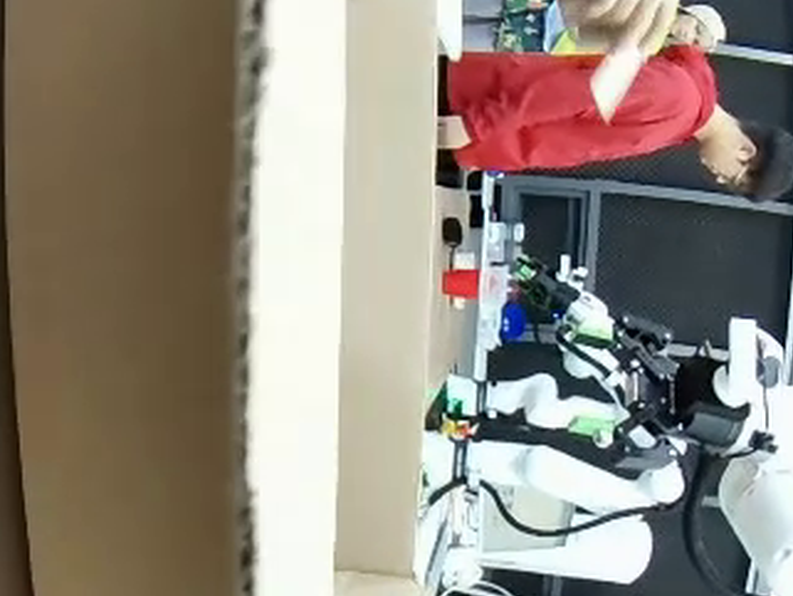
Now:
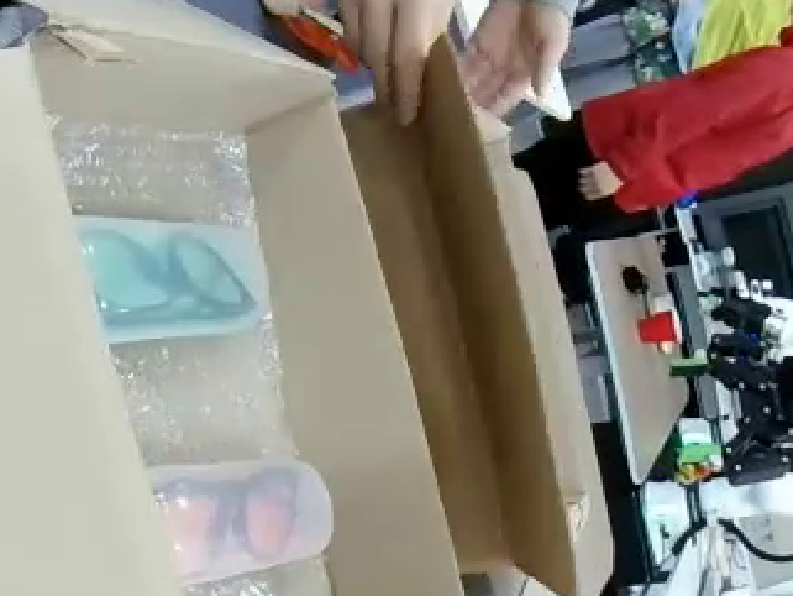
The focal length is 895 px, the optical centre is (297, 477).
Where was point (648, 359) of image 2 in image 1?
[442, 310]
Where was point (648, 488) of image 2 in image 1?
[425, 435]
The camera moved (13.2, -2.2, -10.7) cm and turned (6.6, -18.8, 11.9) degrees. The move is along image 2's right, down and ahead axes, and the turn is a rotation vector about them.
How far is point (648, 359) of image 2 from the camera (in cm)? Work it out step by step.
Match in image 1: (442, 310)
Lens distortion: too large to triangulate
Estimated depth ≈ 246.0 cm
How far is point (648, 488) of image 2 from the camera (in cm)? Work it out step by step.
Match in image 1: (425, 435)
Lens distortion: too large to triangulate
Estimated depth ≈ 233.0 cm
